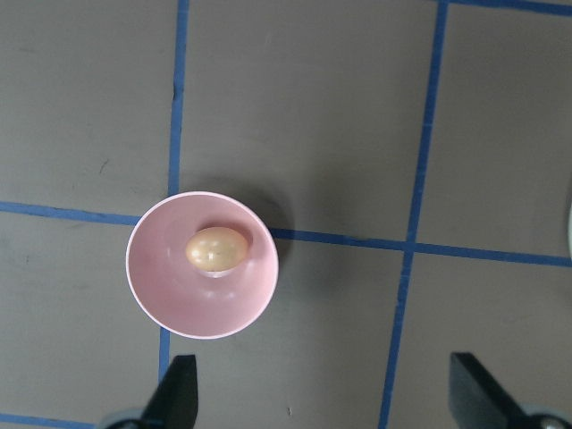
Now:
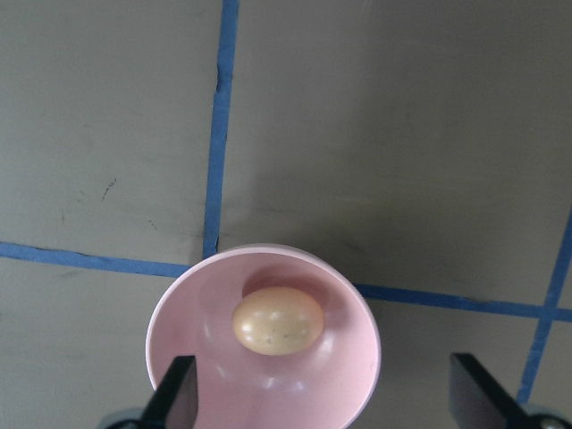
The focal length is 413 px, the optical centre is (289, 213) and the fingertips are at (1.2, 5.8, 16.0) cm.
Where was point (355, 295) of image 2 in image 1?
[266, 231]
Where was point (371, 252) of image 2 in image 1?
[283, 205]
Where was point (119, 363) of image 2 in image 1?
[111, 291]
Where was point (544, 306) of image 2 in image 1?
[406, 241]
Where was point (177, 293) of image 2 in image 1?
[146, 226]
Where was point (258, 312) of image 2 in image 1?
[202, 241]
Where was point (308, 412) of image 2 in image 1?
[236, 310]
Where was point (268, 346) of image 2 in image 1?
[207, 262]
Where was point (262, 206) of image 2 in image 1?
[207, 175]
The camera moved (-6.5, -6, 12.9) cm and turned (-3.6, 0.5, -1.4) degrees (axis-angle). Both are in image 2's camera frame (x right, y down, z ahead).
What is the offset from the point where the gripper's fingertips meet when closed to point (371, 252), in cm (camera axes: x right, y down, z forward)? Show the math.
Same point in image 1: (283, 205)
Lens distortion: small
Without the rotation = (283, 205) rotated by (3.6, -0.5, 1.4) degrees = (280, 179)
Shift in x = 280 - 371 = -91 px
Pixels from centre = 280 - 289 = -9 px
Depth = (focal length * move right - pixels from centre * move ahead) / shift = (413 * (-6.5) - (-9) * 12.9) / (-91) = (-2684.5 - (-116.1)) / (-91) = -2568.4 / (-91) = 28.2 cm
Right of the camera = (x - centre x) * depth / focal length = (371 - 289) * 28.2 / 413 = 5.6 cm
Down from the camera = (y - centre y) * depth / focal length = (252 - 213) * 28.2 / 413 = 2.7 cm
From the fingertips = (right, down, depth) - fingertips = (5.6, 2.7, 28.2) - (1.2, 5.8, 16.0) = (4.4, -3.1, 12.2) cm
Between the fingers? no
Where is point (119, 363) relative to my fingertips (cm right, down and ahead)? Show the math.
Same point in image 1: (111, 291)
Lens distortion: small
Without the rotation = (111, 291) rotated by (3.6, -0.5, 1.4) degrees = (107, 260)
Shift in y = 260 - 363 = -103 px
Pixels from centre = 260 - 213 = 47 px
Depth = (focal length * move down - pixels from centre * move ahead) / shift = (413 * (-6) - 47 * 12.9) / (-103) = (-2478 - 606.3) / (-103) = -3084.3 / (-103) = 29.9 cm
Right of the camera = (x - centre x) * depth / focal length = (119 - 289) * 29.9 / 413 = -12.3 cm
Down from the camera = (y - centre y) * depth / focal length = (363 - 213) * 29.9 / 413 = 10.9 cm
From the fingertips = (right, down, depth) - fingertips = (-12.3, 10.9, 29.9) - (1.2, 5.8, 16.0) = (-13.5, 5.1, 13.9) cm
Between the fingers? no
